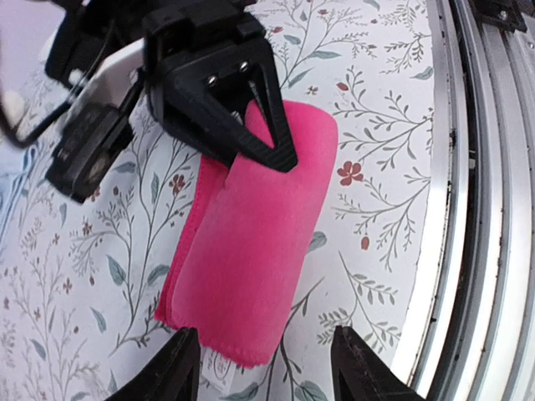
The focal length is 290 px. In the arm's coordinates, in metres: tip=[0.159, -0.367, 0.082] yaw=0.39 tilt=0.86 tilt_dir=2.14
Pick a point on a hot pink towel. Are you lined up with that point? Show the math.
Hot pink towel: pixel (232, 277)
Where the gripper would land if lowered straight down: (280, 333)
Gap right in the image ≈ -0.019 m
Gap up in the image ≈ 0.026 m
Image right, in the arm's axes = (cos(yaw), sin(yaw)) = (cos(0.39), sin(0.39)) = (0.925, 0.380)
Image up, in the arm's axes = (-sin(yaw), cos(yaw)) = (-0.380, 0.925)
Move = gap right × image right + gap up × image up = -0.019 × (0.925, 0.380) + 0.026 × (-0.380, 0.925) = (-0.027, 0.017) m
Target = tip + move = (0.159, -0.367) + (-0.027, 0.017) = (0.132, -0.350) m
Distance to move = √((-0.027)² + 0.017²) = 0.032 m
Lined up (within 0.02 m)? 0.032 ≥ 0.02, so no
